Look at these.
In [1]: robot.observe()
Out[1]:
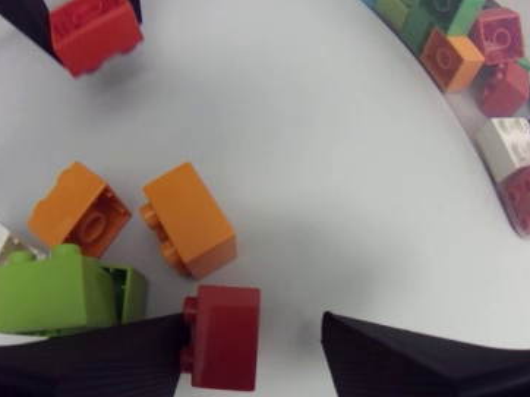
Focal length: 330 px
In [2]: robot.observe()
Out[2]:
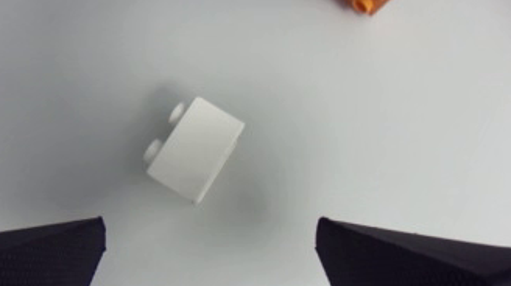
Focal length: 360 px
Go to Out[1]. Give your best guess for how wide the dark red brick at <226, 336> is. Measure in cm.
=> 2 cm, roughly.
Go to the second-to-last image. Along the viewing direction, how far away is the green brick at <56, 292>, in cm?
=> About 7 cm.
